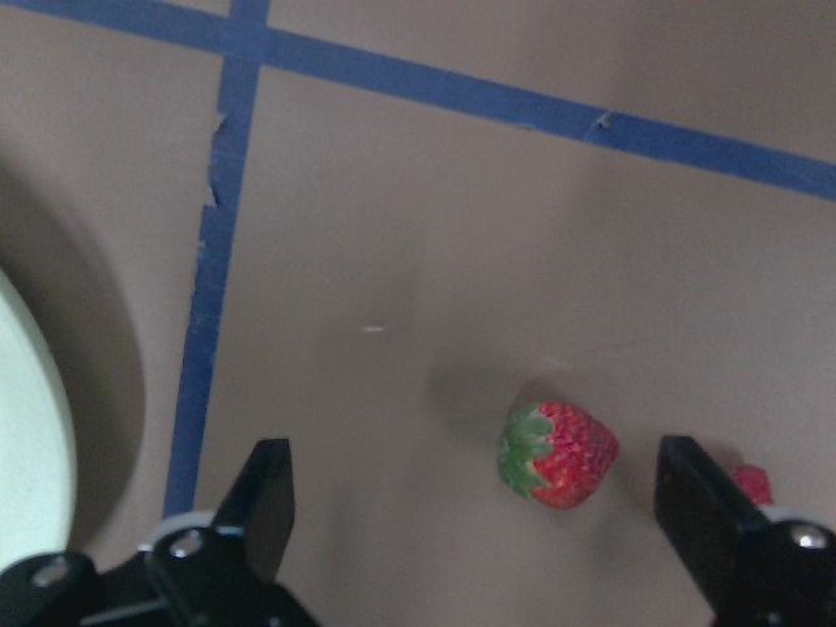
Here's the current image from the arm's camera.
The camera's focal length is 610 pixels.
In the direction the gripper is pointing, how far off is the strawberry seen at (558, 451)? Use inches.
0.6 in
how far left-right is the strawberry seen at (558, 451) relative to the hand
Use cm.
right by 2.5 cm
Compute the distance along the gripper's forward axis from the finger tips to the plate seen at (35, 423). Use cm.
1.5 cm
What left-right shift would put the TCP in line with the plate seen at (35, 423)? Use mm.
left by 125 mm
